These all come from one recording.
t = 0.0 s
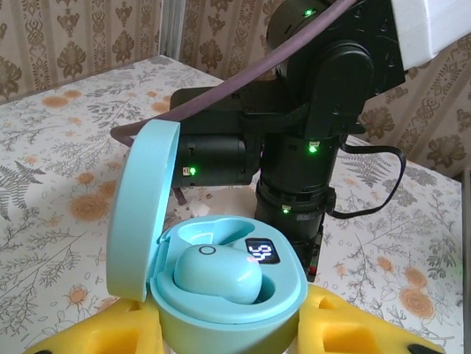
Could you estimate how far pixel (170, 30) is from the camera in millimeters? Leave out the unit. 854
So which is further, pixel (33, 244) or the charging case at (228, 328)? pixel (33, 244)
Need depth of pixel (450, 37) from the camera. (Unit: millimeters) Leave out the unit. 202
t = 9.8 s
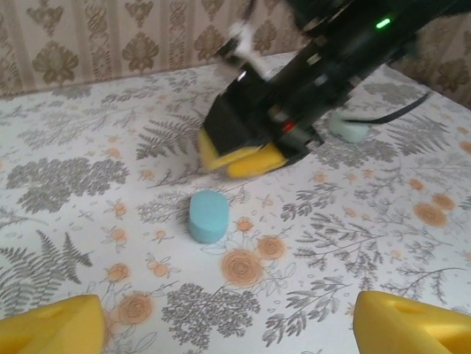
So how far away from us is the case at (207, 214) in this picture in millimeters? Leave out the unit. 347
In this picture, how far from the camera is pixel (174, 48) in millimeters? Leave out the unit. 637
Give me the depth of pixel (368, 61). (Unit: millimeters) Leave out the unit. 283
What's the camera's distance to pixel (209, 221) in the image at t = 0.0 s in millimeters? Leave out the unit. 114
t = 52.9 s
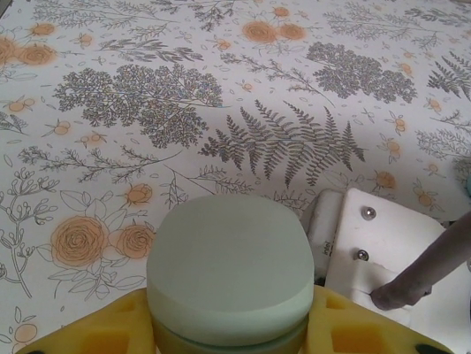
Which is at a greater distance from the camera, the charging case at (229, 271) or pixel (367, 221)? pixel (367, 221)
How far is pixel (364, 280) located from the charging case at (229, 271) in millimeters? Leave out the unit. 81
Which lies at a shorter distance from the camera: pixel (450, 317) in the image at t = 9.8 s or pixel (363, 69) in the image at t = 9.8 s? pixel (450, 317) in the image at t = 9.8 s
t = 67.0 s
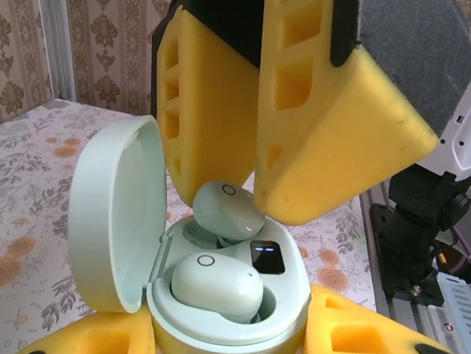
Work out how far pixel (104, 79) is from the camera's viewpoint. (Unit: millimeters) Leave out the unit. 837
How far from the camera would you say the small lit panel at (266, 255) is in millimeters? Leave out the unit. 89
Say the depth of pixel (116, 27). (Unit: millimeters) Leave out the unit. 765
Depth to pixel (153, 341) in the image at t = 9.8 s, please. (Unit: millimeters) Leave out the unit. 271
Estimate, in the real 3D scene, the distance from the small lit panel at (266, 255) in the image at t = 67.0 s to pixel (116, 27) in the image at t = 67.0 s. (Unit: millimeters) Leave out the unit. 813
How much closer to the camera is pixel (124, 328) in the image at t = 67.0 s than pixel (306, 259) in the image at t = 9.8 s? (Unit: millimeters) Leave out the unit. 289
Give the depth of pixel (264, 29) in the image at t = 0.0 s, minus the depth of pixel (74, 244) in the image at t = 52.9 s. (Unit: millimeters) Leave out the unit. 519
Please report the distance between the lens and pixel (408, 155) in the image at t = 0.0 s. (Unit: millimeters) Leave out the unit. 735
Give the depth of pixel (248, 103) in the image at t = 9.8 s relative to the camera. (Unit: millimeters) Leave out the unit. 300
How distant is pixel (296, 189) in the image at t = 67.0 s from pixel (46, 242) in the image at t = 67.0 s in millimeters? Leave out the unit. 437
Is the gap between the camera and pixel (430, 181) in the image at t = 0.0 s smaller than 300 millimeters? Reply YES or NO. NO
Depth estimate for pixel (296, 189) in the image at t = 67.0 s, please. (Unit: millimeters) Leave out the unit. 76
